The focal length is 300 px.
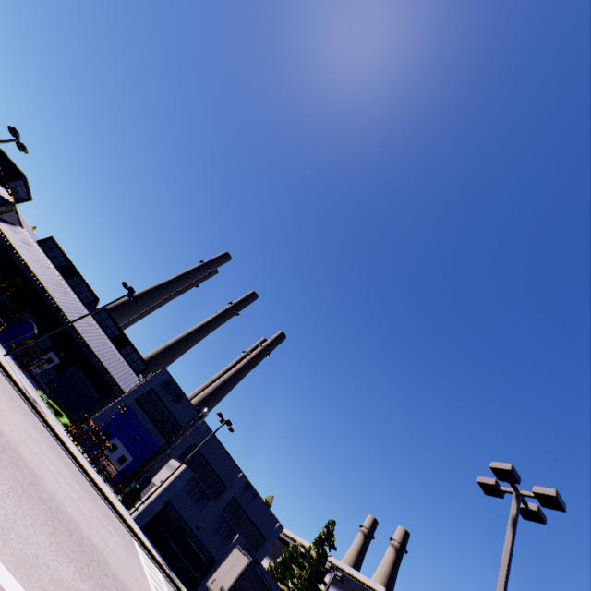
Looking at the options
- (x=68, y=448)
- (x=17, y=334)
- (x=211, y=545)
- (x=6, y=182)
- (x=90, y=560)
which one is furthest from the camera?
(x=6, y=182)

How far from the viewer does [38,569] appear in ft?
19.5

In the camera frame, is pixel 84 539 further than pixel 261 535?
No

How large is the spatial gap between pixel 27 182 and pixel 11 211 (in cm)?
440

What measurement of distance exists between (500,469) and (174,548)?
2517cm

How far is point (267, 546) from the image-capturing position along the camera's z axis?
35.2 metres

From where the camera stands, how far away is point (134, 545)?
1773 cm

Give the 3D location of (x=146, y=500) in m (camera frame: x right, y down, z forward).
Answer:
(-12.09, 16.65, 23.95)

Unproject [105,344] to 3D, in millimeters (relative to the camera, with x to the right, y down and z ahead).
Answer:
(-23821, 6202, 37094)

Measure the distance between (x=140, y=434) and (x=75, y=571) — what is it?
27.8 meters

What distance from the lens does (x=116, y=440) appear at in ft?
100

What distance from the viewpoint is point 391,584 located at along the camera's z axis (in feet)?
162

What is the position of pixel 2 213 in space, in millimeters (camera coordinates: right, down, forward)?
(-32618, -9092, 32875)

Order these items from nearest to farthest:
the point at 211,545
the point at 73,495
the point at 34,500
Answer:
the point at 34,500, the point at 73,495, the point at 211,545

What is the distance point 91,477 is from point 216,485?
18803mm

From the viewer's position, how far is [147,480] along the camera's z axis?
2988cm

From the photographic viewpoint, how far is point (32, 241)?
3731 centimetres

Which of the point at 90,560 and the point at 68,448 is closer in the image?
the point at 90,560

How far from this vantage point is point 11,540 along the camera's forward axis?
578cm

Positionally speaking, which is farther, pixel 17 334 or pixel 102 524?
pixel 17 334

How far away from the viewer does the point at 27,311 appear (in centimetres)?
3528

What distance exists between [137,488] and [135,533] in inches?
317

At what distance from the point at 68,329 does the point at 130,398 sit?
13.5 meters
